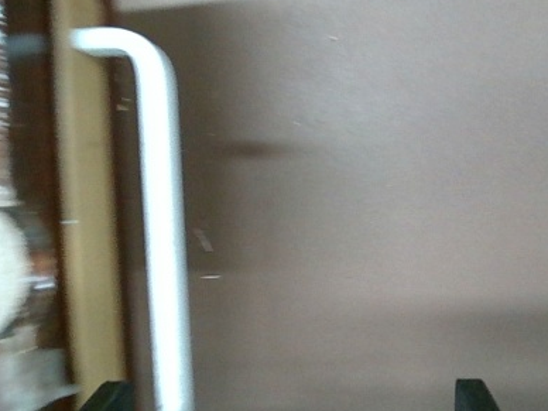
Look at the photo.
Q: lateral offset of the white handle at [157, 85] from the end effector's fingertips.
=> Left 2.1 in.
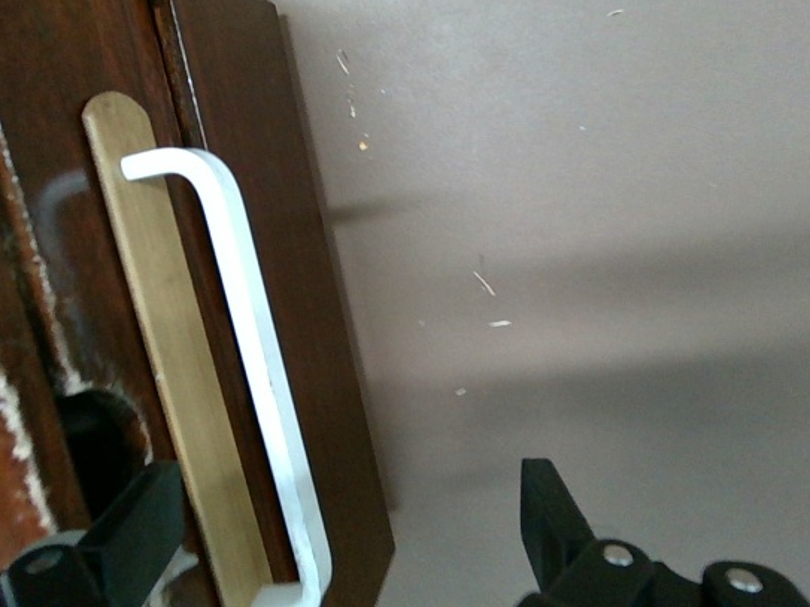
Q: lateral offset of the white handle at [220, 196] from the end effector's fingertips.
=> Left 1.6 in.
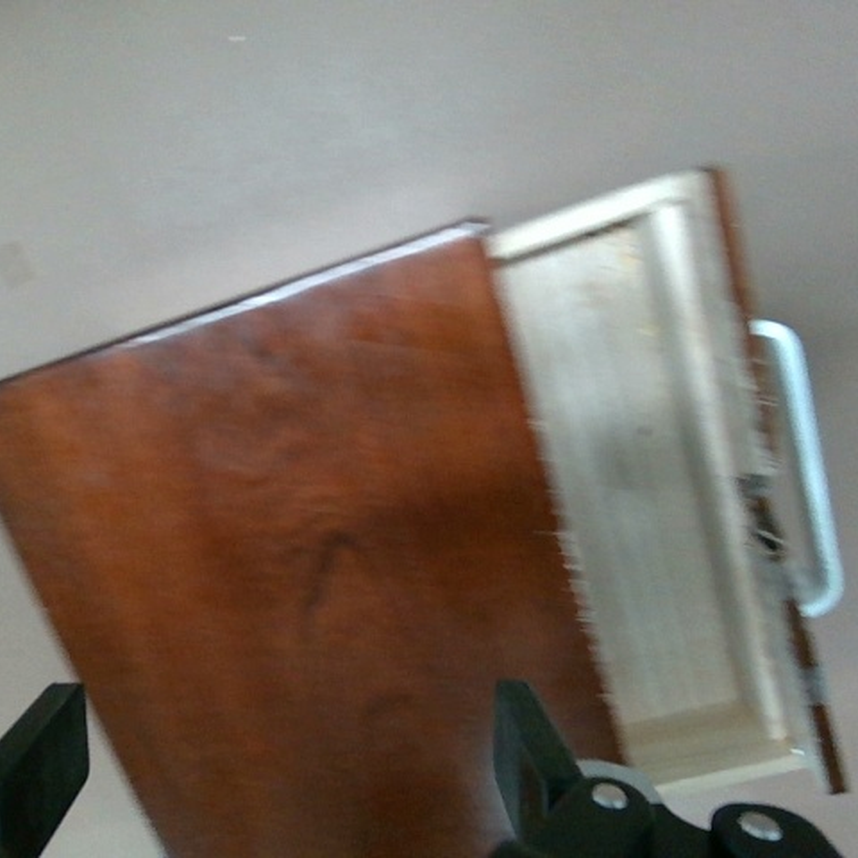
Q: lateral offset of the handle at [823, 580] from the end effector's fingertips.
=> Right 10.7 in.
